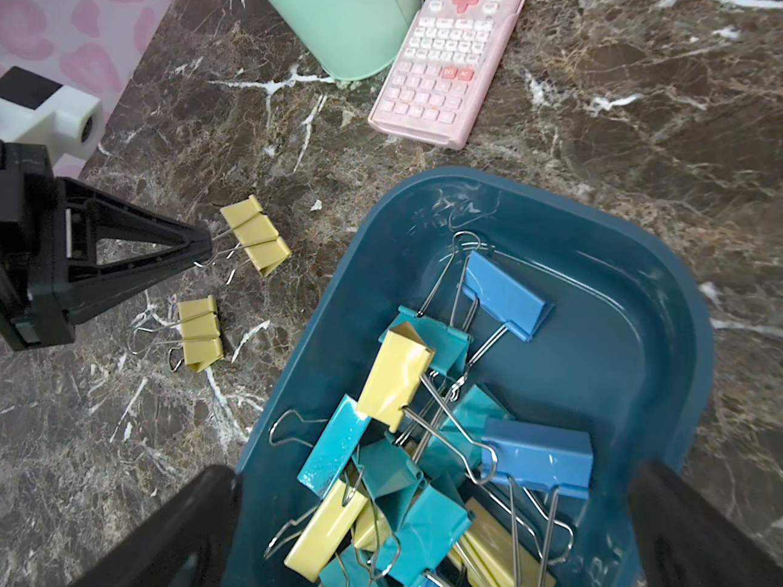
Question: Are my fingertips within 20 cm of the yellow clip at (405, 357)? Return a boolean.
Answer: True

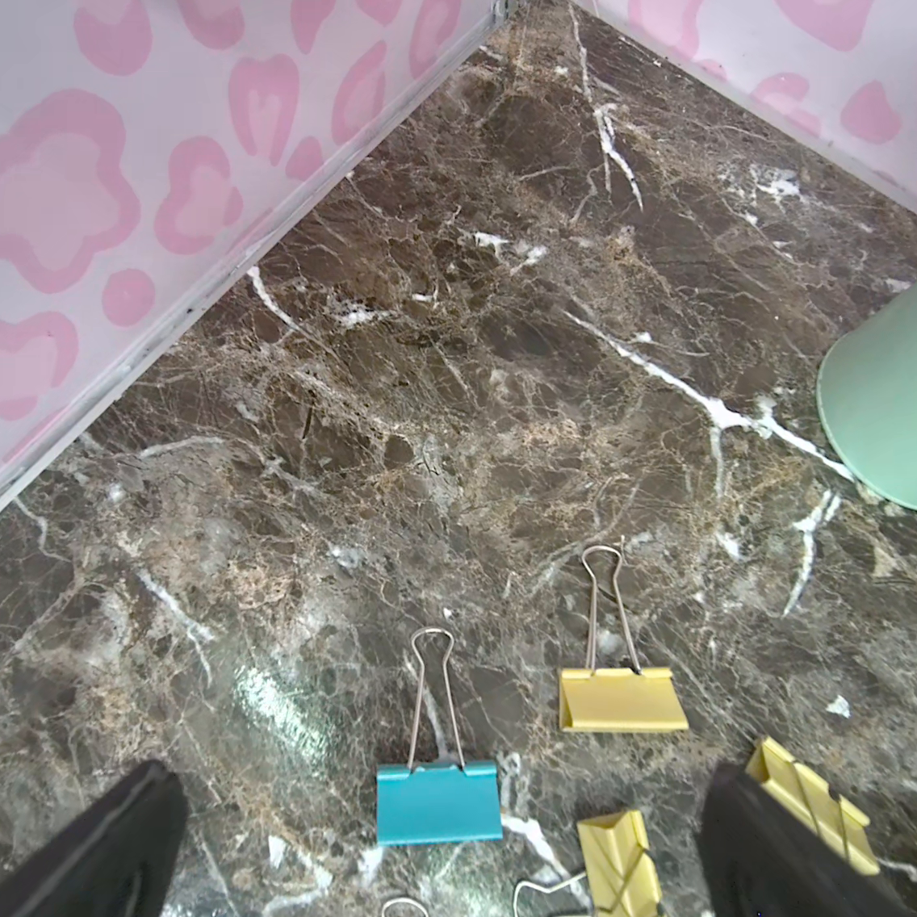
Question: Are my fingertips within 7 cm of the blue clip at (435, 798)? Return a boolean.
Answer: False

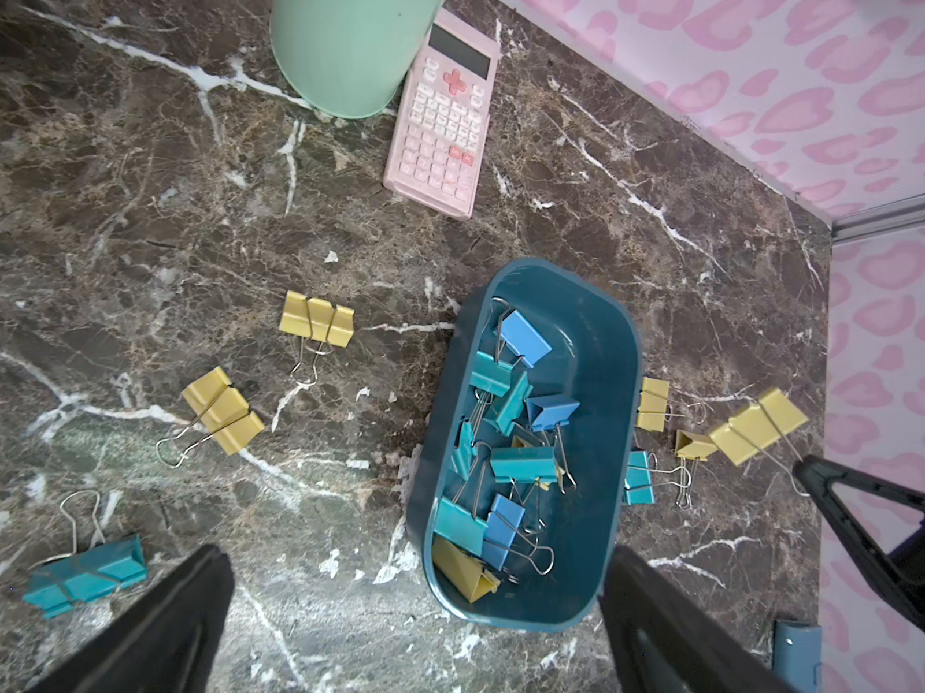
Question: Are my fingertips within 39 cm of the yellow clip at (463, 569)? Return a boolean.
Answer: True

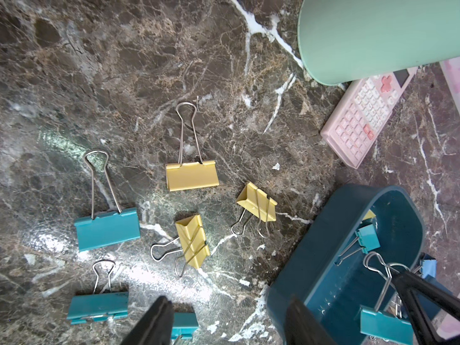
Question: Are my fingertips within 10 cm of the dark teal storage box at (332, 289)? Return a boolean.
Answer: False

